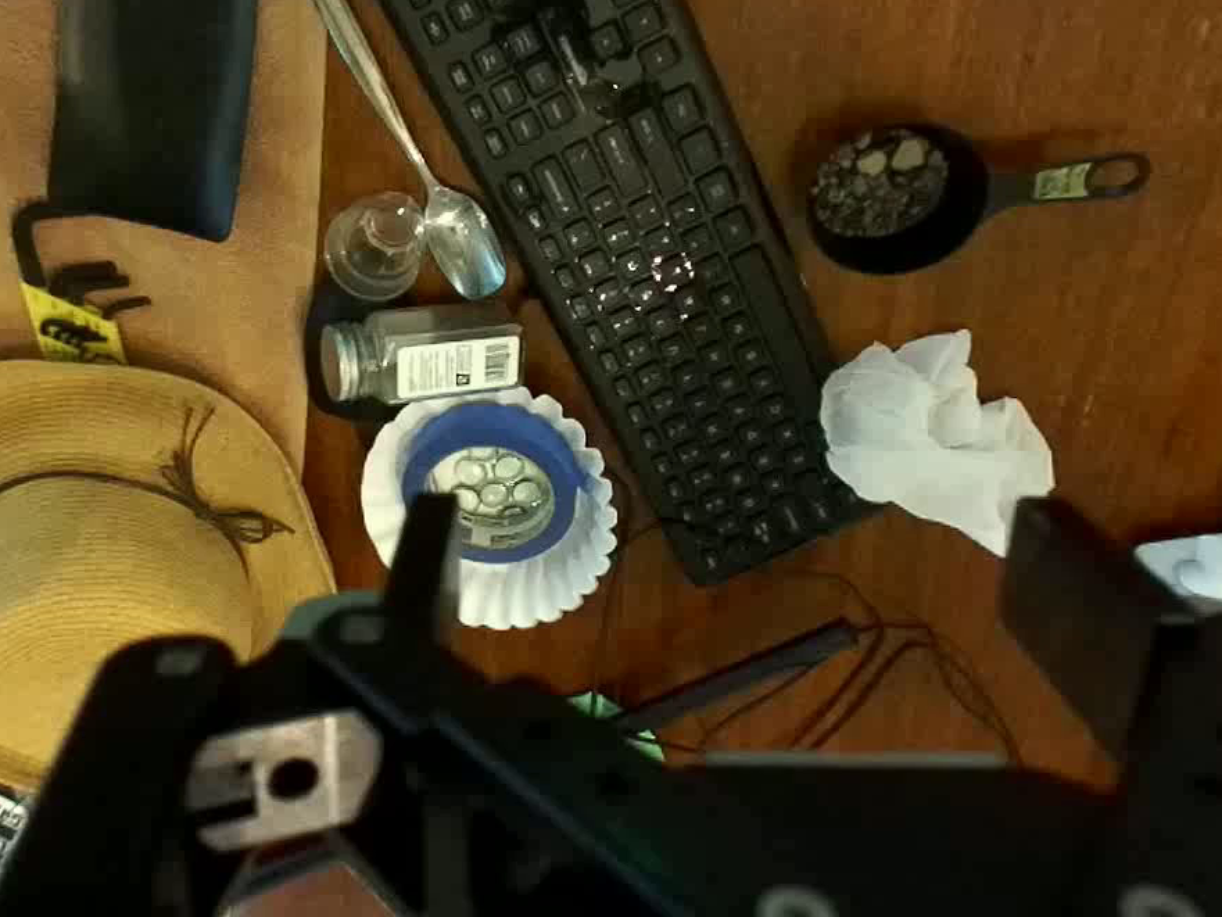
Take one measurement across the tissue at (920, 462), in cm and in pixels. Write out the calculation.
Physical size ≈ 10.2 cm
Edges: (869, 500), (1008, 398)
Size in the image = √((1008 − 869)² + (500 − 398)²) = 172 px
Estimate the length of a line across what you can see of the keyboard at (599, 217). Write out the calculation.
Physical size ≈ 13.5 cm
Edges: (521, 259), (743, 140)
Size in the image = √((743 − 521)² + (259 − 140)²) = 252 px
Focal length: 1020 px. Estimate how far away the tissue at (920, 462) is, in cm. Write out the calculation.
Distance = focal length × physical size ÷ size in the image = 1020 × 10.2 ÷ 172 = 60.5 cm
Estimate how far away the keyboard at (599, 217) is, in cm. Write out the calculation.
Distance = focal length × physical size ÷ size in the image = 1020 × 13.5 ÷ 252 = 54.6 cm
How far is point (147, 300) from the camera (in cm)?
61.6
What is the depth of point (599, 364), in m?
0.595
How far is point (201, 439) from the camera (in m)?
0.632
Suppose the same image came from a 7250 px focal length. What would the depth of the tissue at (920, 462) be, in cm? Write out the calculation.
Distance = focal length × physical size ÷ size in the image = 7250 × 10.2 ÷ 172 = 429.9 cm
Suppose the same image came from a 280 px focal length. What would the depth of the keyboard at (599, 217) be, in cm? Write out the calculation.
Distance = focal length × physical size ÷ size in the image = 280 × 13.5 ÷ 252 = 15.0 cm
